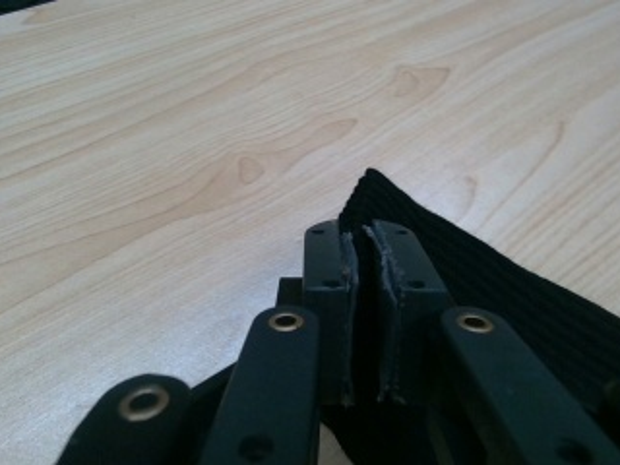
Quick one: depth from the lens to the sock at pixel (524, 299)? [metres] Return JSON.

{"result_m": 0.141}

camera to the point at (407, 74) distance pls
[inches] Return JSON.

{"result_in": 8.8}

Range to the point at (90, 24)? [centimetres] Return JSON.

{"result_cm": 24.0}

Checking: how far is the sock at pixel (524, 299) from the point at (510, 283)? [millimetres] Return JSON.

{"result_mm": 9}

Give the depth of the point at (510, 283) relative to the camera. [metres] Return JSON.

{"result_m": 0.149}

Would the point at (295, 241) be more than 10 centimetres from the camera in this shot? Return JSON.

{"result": true}

